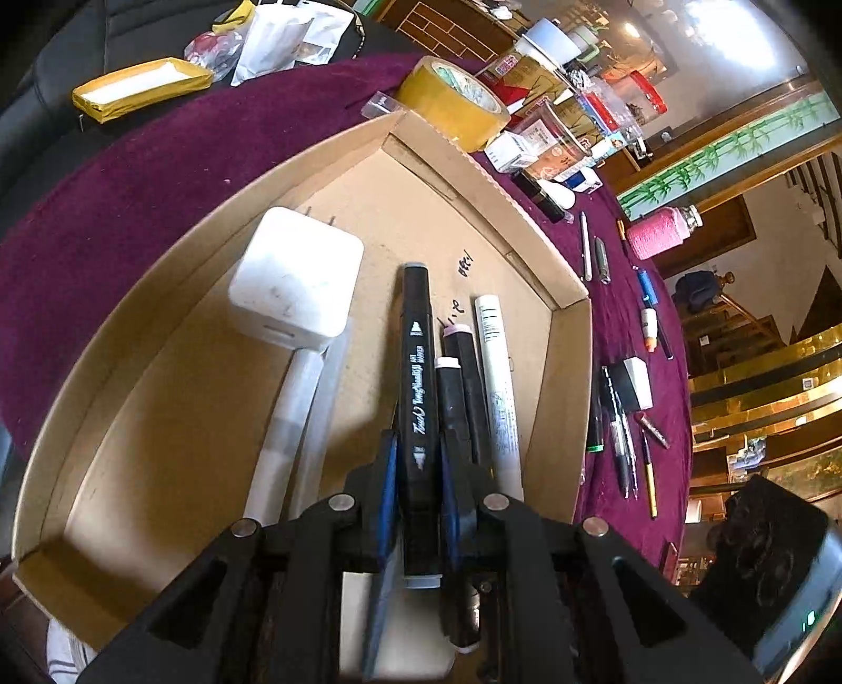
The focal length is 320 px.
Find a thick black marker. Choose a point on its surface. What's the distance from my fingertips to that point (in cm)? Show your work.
Where the fingertips would meet: pixel (419, 438), depth ≈ 13.1 cm
Thick black marker: pixel (416, 402), depth ≈ 12.5 cm
Forward = object depth − fingertip depth = 12.5 − 13.1 = -0.6 cm
Right of the fingertips ≈ -0.1 cm
Down from the fingertips ≈ -1.6 cm
Distance = √(forward² + right² + down²) = √((-0.6)² + (-0.1)² + (-1.6)²) = 1.7 cm
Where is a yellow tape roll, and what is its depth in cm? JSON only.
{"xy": [440, 91], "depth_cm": 20.8}
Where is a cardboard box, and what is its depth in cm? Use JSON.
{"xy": [206, 378], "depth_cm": 10.2}
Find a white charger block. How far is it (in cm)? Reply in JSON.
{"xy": [290, 290], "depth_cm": 10.8}
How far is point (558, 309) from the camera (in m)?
0.26
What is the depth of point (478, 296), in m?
0.20
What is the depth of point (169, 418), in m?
0.09
